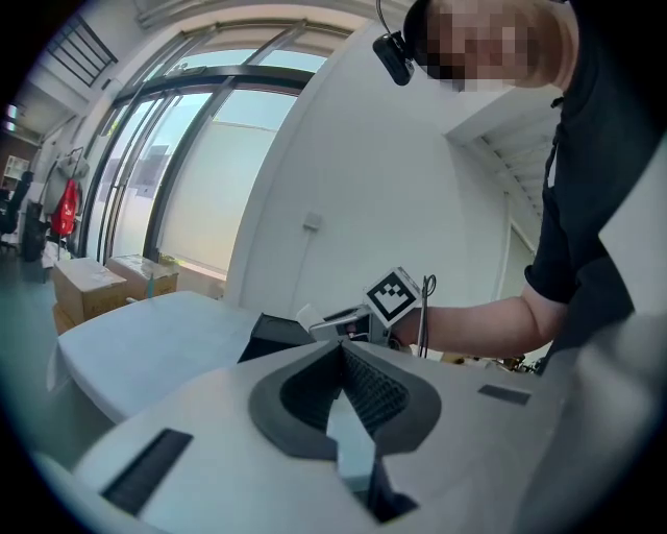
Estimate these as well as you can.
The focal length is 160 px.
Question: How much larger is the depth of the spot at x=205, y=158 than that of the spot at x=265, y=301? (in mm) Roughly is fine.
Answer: 150

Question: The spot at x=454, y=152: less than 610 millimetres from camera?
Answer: no

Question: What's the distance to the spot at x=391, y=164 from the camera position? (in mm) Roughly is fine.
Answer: 923

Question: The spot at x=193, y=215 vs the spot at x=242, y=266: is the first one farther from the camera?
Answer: yes

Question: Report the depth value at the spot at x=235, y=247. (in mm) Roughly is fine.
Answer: 768

